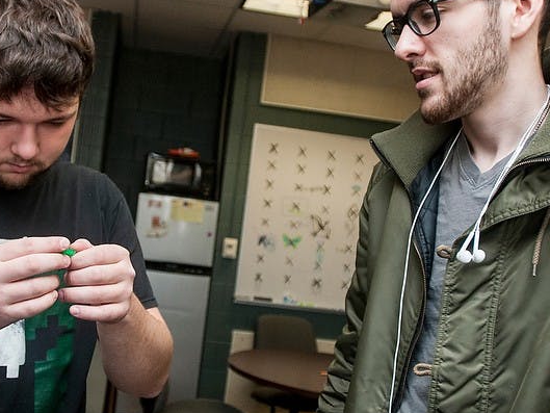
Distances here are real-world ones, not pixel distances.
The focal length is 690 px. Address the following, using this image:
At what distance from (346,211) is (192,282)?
1.32 m

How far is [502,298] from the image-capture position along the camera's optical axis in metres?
1.03

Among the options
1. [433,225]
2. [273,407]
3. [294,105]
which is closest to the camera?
[433,225]

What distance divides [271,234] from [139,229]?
3.32 ft

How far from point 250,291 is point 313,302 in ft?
1.64

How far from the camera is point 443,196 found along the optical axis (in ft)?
4.00

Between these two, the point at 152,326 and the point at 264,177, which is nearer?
the point at 152,326

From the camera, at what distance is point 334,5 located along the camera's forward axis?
346 cm

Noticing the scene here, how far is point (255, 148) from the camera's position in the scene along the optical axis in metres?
5.31

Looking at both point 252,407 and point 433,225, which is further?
point 252,407

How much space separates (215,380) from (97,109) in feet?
7.37

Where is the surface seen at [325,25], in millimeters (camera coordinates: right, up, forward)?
(345, 1262, 4950)

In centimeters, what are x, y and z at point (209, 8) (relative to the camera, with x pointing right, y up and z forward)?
(-46, 137, 484)

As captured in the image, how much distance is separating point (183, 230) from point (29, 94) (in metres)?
4.19

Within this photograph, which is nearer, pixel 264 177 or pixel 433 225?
pixel 433 225

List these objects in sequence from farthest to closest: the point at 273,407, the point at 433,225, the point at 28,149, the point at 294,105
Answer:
the point at 294,105 → the point at 273,407 → the point at 433,225 → the point at 28,149

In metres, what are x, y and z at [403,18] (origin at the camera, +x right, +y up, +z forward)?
(0.20, 0.30, 1.14)

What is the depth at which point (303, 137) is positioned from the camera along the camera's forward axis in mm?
5375

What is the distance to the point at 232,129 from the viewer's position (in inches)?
208

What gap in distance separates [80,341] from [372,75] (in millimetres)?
4686

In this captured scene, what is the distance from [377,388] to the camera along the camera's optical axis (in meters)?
1.15

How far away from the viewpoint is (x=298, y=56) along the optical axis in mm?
5391

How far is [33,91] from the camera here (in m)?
0.99
